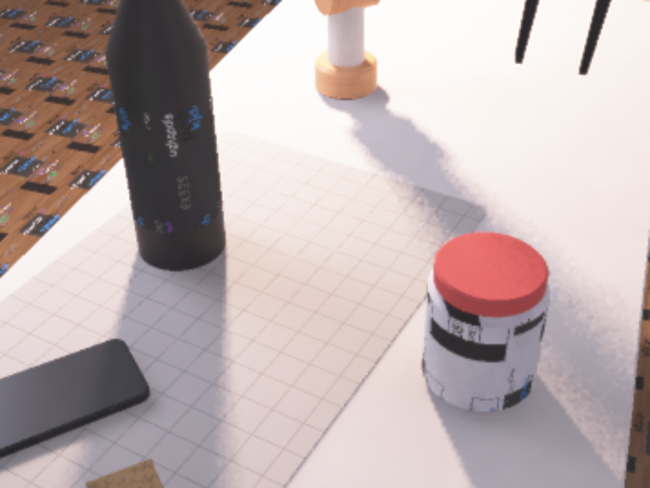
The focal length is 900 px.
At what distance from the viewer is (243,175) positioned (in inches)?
34.66

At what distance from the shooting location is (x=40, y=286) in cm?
75.1

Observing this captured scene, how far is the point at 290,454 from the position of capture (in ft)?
1.997

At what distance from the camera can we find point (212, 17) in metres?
2.720

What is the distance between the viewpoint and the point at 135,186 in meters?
0.724

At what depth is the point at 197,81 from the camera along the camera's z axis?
0.675 meters

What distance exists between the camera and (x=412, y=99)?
39.52 inches

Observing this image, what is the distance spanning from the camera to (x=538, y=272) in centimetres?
59.5
